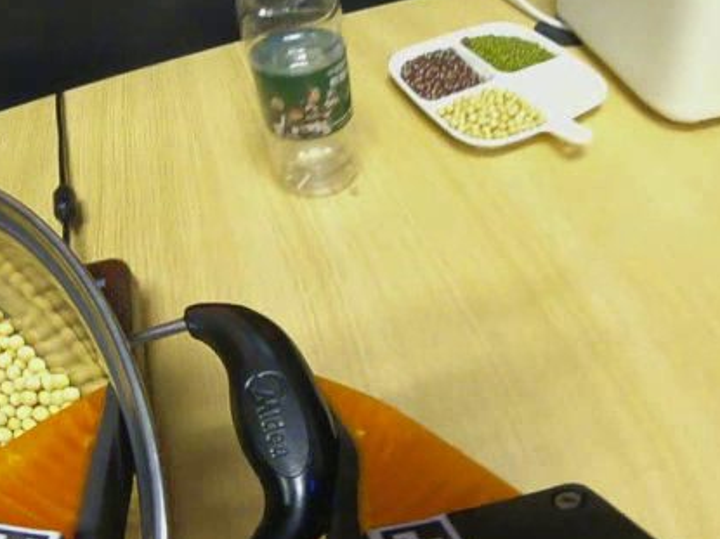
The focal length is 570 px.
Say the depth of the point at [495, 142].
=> 37.4 cm.
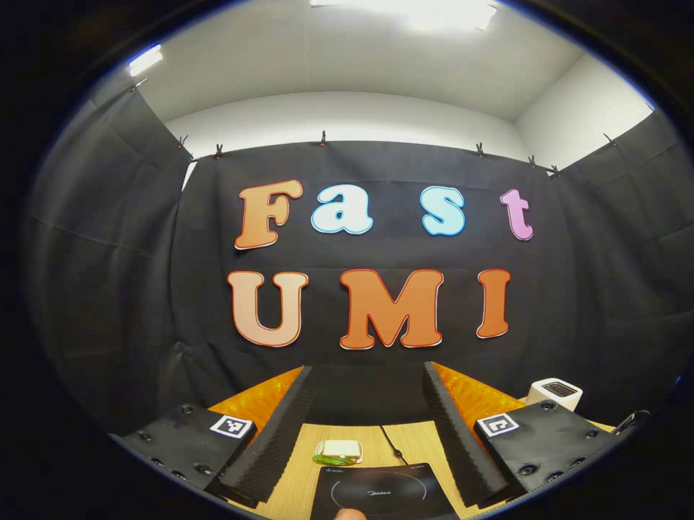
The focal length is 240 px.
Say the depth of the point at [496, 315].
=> 73.9 cm.
